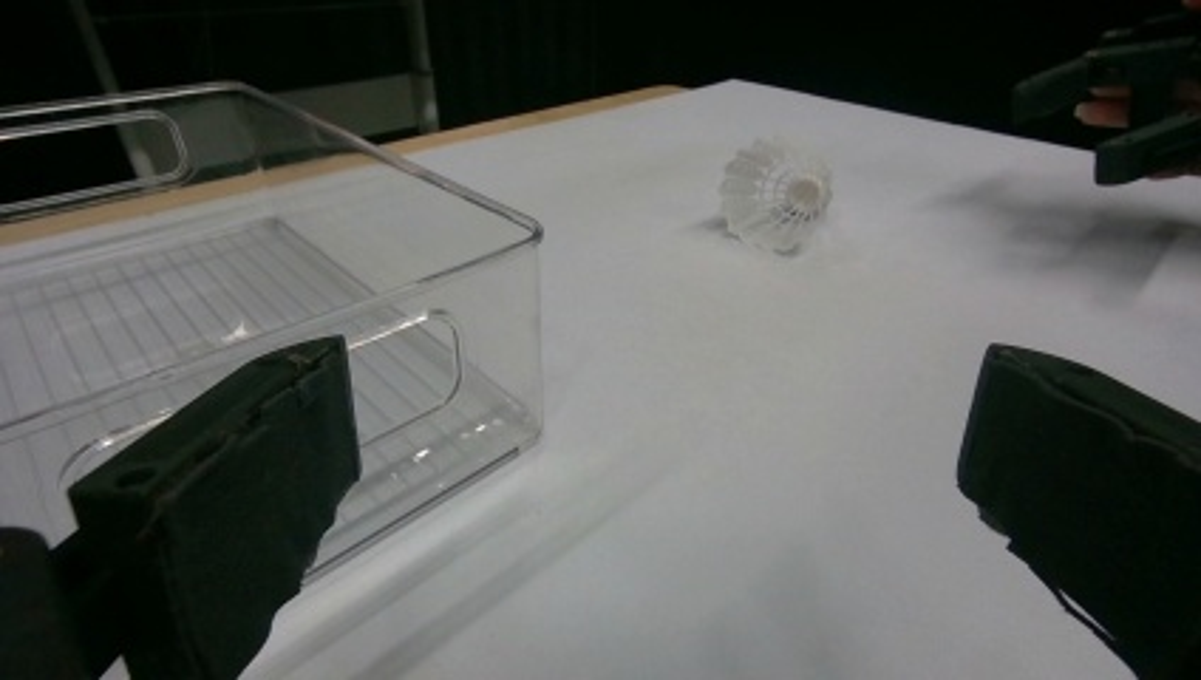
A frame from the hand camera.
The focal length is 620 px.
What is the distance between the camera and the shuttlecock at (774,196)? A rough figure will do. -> I'd say 14 inches.
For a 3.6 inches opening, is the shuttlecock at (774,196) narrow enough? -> Yes
